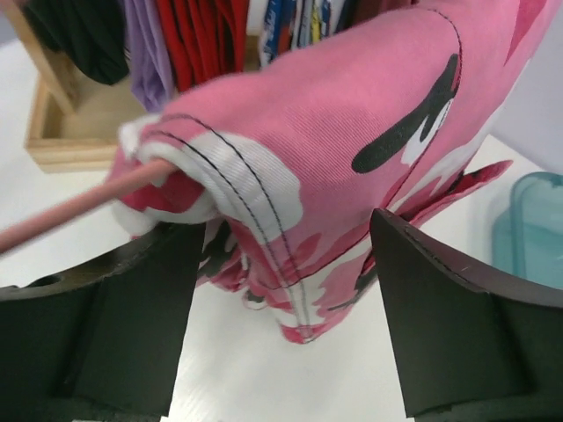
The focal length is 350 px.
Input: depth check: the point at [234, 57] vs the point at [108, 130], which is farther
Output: the point at [108, 130]
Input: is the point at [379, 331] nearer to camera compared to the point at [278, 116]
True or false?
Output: false
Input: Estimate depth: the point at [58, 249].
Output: Roughly 0.438 meters.
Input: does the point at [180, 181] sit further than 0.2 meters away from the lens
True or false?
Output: false
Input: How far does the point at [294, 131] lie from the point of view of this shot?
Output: The camera is 0.106 meters from the point at [294, 131].
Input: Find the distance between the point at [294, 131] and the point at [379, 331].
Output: Close to 0.403 meters.
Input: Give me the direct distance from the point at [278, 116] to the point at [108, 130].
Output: Approximately 0.457 meters.
